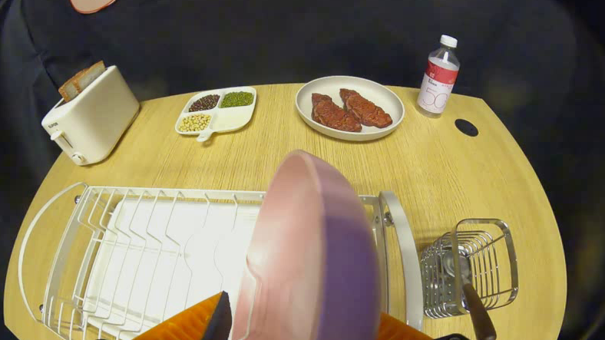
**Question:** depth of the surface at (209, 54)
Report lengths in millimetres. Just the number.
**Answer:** 516

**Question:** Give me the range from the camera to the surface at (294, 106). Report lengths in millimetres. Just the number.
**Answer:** 465

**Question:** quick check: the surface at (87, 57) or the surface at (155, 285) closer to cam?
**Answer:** surface at (155, 285)

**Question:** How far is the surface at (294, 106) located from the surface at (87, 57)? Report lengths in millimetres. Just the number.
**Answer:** 656

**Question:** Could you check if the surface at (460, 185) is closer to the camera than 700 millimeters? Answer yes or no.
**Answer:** Yes

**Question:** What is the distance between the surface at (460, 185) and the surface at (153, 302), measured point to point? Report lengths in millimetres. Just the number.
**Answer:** 449

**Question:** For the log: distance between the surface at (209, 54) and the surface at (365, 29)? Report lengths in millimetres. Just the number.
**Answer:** 361

